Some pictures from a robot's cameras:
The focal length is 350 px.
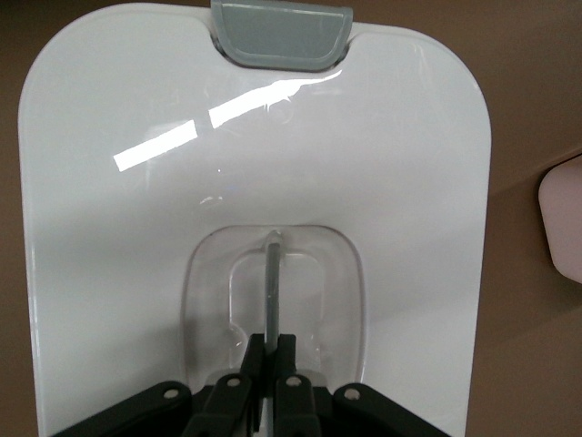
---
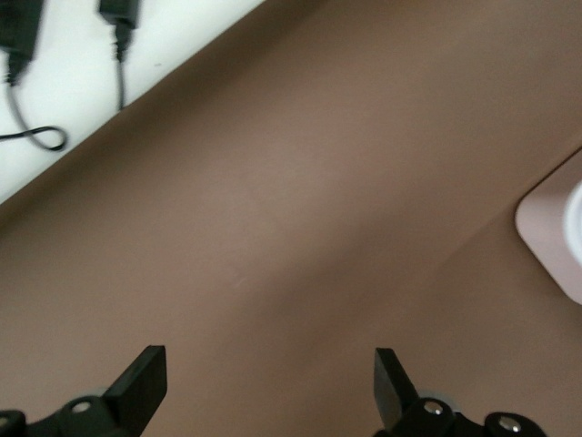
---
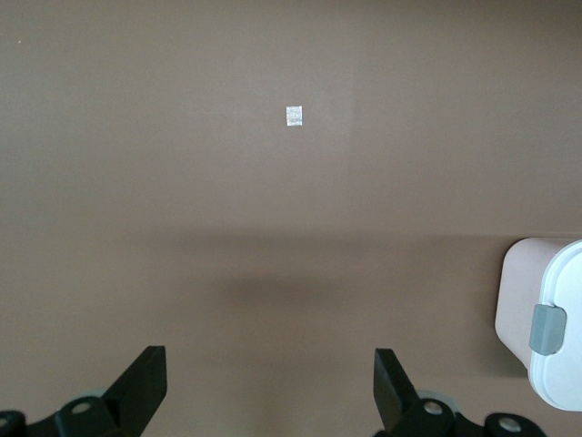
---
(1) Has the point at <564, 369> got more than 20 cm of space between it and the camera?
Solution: yes
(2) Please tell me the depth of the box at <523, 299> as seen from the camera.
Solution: 51.2 cm
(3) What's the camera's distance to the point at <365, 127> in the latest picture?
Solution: 54.4 cm
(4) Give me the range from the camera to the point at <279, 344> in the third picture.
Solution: 61.2 cm
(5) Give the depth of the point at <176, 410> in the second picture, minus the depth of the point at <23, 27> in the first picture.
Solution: 11.1 cm
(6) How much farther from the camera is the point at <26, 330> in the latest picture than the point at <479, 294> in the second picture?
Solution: 8.4 cm
